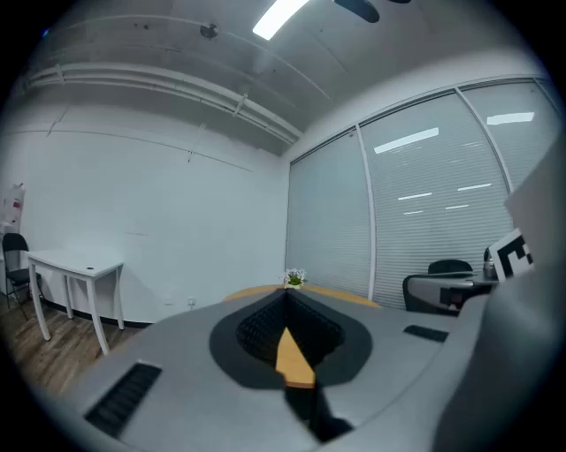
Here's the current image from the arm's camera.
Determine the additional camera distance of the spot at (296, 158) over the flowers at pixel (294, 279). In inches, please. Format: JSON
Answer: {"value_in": 34.1}
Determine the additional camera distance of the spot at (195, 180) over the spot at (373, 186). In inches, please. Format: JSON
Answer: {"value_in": 13.8}
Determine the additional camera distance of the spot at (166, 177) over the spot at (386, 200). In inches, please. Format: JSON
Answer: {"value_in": 9.6}
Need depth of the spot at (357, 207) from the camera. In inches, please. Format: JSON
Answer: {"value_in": 42.7}
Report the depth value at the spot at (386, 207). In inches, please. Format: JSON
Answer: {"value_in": 35.0}
